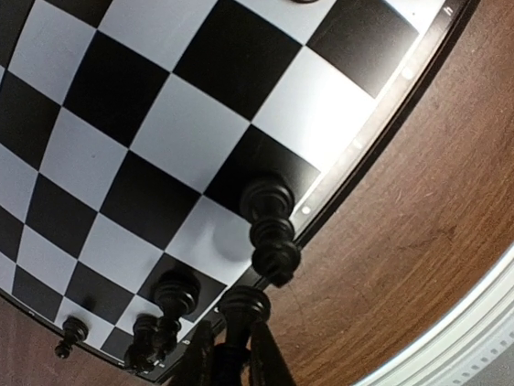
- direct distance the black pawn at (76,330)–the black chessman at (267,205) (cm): 13
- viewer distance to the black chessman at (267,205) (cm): 10
